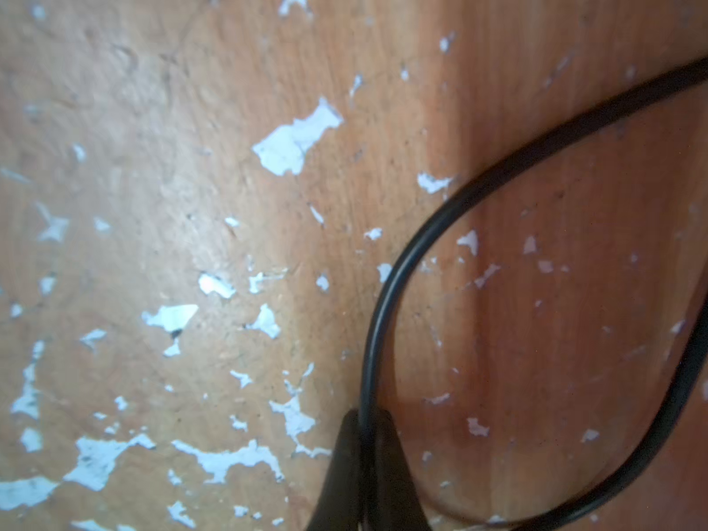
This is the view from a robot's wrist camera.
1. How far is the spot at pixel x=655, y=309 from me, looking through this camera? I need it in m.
Close to 0.09m.
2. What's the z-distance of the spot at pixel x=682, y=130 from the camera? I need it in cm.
It's about 7cm away.
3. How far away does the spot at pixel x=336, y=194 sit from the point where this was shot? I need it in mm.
It's 71mm away.
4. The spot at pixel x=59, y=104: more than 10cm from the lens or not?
no
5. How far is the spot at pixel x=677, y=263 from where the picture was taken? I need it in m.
Its depth is about 0.08m.
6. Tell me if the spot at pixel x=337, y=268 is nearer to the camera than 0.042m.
no
